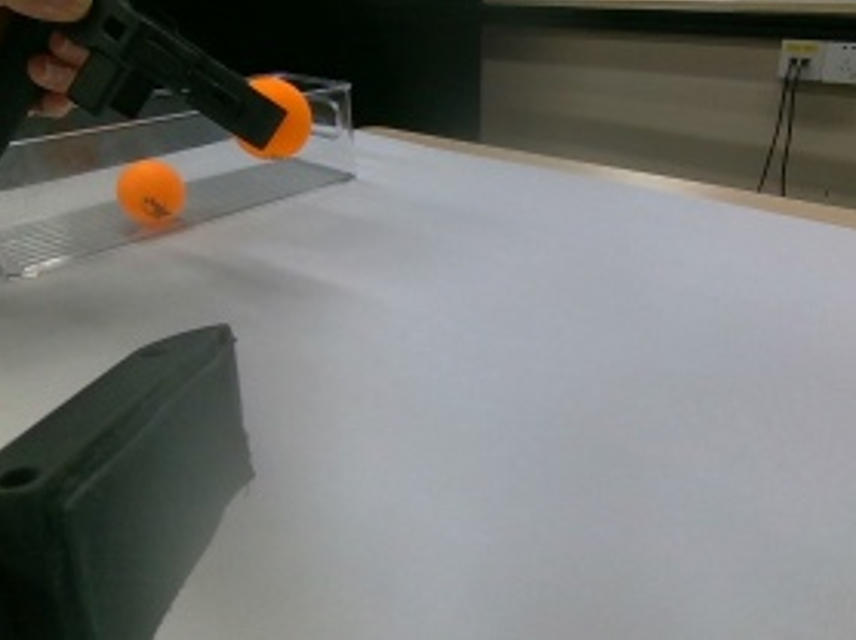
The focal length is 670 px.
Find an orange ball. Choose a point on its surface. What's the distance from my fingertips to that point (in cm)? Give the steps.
Where the fingertips would meet: at (550, 343), depth ≈ 11.2 cm
Orange ball: at (152, 189), depth ≈ 41.0 cm
Forward = object depth - fingertip depth = 41.0 - 11.2 = 29.8 cm
Right of the fingertips ≈ -22.1 cm
Down from the fingertips ≈ -7.7 cm
Straight-line distance = √(forward² + right² + down²) = √(29.8² + (-22.1)² + (-7.7)²) = 37.9 cm
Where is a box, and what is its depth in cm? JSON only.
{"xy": [38, 216], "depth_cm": 36.7}
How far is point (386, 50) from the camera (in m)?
1.161
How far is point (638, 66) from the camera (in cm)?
162.3
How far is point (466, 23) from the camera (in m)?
1.271
